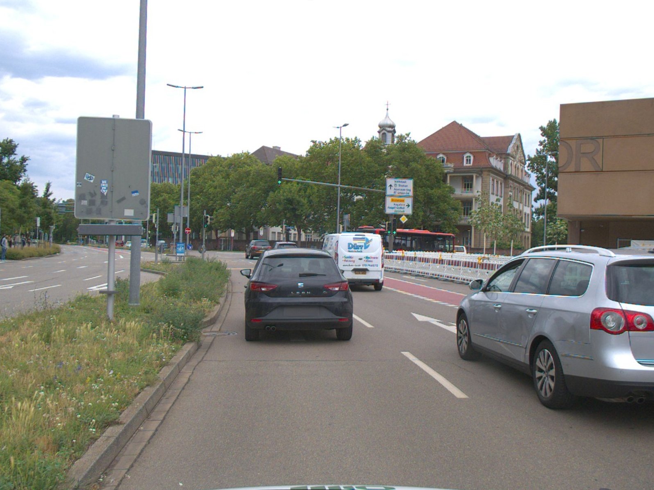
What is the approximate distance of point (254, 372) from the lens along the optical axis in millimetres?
7717

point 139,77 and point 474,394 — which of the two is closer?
point 474,394

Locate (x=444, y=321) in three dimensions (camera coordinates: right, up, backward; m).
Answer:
(2.38, -1.48, -13.50)

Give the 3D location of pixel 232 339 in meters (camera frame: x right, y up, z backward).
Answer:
(-1.54, -1.47, -10.68)

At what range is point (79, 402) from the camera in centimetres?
545

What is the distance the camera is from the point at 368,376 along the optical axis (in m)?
7.58

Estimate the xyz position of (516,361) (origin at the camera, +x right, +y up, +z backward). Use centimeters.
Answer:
(207, -122, -731)

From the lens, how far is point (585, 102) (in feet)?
94.7

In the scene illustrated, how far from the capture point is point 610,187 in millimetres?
28350

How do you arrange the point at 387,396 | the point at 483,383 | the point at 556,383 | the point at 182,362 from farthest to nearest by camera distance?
the point at 182,362 → the point at 483,383 → the point at 387,396 → the point at 556,383

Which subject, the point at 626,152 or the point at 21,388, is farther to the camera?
the point at 626,152

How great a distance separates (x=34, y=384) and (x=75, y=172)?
524cm

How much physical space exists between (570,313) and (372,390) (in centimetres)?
209

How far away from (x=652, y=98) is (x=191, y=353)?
83.4ft

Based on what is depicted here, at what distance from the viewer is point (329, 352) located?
30.4 ft

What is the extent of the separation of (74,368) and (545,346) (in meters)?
4.59

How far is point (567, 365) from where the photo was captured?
593cm

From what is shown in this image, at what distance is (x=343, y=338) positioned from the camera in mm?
10199

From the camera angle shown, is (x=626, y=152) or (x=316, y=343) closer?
(x=316, y=343)

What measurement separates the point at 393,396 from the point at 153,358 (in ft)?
9.16

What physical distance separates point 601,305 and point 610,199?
81.2 feet

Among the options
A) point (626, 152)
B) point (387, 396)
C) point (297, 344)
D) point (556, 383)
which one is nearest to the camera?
point (556, 383)

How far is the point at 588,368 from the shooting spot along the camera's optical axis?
18.5 ft
